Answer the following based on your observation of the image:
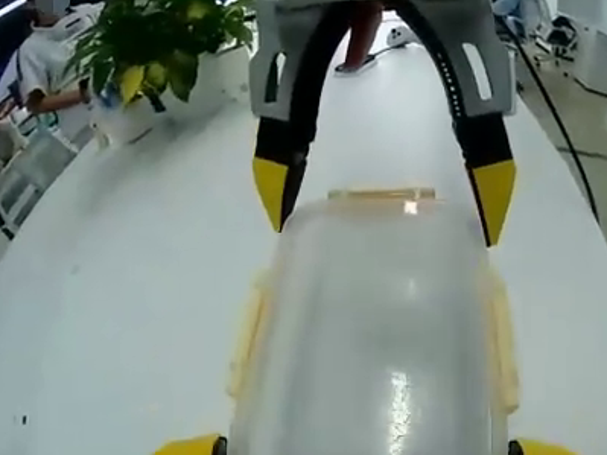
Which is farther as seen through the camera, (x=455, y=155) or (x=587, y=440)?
(x=455, y=155)

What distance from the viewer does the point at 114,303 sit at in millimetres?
295

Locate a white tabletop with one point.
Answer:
(101, 327)

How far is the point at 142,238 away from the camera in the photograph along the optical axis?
0.36m

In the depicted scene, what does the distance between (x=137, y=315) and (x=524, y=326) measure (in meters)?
0.32

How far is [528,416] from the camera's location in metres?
0.12

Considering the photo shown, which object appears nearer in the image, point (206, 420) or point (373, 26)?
point (373, 26)

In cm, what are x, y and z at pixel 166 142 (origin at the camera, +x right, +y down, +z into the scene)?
(-26.8, -17.2, 57.2)

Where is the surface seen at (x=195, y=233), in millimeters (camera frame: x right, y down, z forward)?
(-114, 3, 325)

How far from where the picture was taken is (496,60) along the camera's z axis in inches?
3.89

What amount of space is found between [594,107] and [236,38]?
2.87m

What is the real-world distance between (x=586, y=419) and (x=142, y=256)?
1.383 feet

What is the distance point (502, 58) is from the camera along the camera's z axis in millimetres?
97

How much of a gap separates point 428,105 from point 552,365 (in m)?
0.36

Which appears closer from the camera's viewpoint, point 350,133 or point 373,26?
point 373,26

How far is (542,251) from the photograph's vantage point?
0.20 meters

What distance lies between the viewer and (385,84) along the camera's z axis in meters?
0.49

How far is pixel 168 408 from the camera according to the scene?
0.20 m
